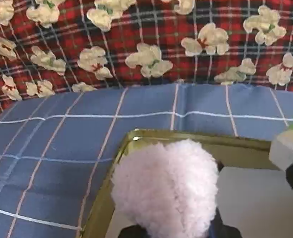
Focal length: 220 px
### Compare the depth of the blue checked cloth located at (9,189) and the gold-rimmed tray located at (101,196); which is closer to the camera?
the gold-rimmed tray

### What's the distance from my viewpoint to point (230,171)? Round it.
21 cm

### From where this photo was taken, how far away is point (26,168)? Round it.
26 cm

